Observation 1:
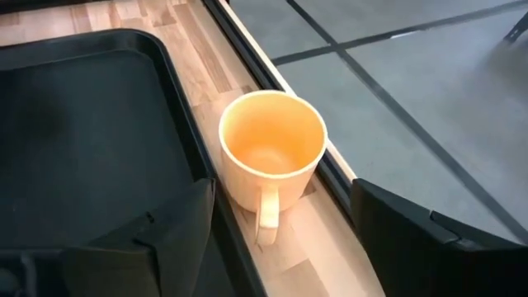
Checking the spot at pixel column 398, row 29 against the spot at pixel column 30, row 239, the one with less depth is the spot at pixel column 30, row 239.
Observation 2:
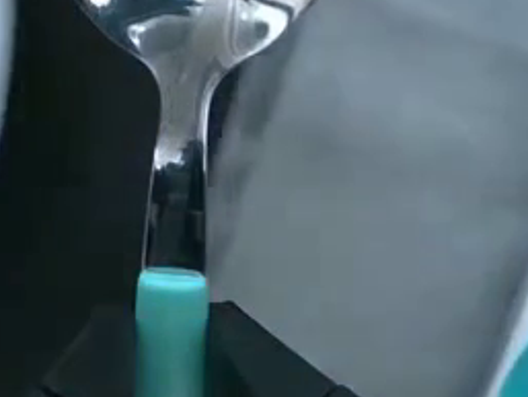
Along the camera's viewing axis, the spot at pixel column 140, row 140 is 15.0 cm out.
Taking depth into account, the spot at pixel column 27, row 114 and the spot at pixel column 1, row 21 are 2.2 cm apart.
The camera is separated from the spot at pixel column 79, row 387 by 7.2 cm.
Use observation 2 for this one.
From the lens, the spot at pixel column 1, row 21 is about 14.4 cm away.
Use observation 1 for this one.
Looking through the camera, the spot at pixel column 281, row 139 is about 28.0 cm away.
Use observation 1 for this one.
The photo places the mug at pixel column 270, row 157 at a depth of 29.7 cm.
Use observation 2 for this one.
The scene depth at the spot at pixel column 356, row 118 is 14.9 cm.
